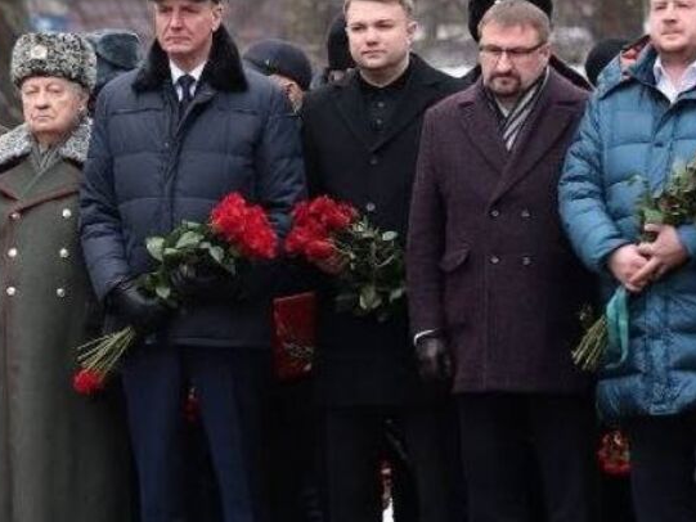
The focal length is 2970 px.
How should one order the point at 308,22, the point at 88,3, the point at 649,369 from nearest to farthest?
the point at 649,369 → the point at 308,22 → the point at 88,3

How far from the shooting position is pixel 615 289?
9.57 meters

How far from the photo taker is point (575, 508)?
32.4 ft

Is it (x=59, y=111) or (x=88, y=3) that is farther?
(x=88, y=3)

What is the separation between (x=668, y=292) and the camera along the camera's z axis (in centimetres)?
947

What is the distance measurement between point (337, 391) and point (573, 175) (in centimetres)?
117

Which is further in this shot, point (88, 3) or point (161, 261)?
point (88, 3)

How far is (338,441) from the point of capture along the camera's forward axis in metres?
10.3

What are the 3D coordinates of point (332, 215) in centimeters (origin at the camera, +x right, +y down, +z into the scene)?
(-5, -15, 1003)

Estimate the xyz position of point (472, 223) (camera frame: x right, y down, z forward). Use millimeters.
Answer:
(415, -126, 9874)

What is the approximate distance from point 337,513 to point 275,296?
0.78 meters

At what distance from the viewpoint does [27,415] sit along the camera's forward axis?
1039 centimetres

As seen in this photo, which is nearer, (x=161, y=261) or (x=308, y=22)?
(x=161, y=261)

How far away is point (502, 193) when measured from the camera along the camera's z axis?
9.83 metres

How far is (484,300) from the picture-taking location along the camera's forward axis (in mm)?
9809

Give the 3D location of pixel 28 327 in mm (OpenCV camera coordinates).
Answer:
(-1109, 230, 10408)

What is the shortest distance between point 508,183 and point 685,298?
759mm

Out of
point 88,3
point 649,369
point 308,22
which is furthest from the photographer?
point 88,3

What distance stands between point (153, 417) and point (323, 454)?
65 cm

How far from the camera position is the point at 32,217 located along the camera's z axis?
10492mm

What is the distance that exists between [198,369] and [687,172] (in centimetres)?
191

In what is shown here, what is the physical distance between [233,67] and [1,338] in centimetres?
125

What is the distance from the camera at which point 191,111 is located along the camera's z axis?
33.4ft
